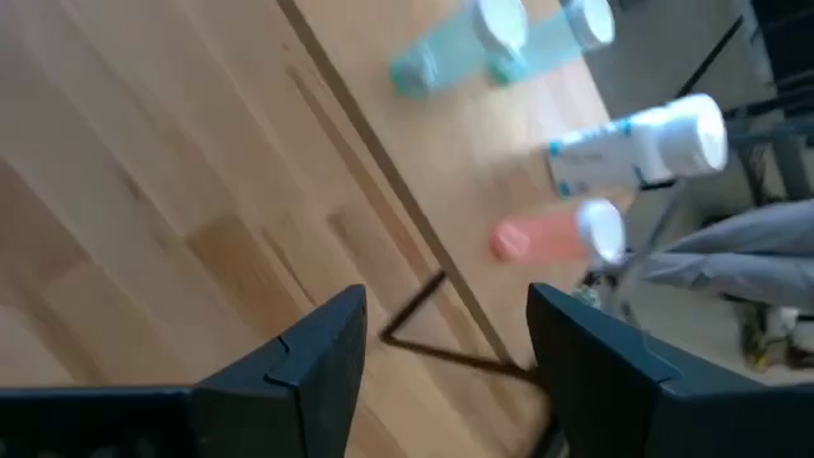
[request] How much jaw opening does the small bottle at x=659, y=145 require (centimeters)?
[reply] I'd estimate 3.8 centimeters.
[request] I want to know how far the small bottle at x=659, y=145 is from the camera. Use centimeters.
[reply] Somewhere near 20.8 centimeters.
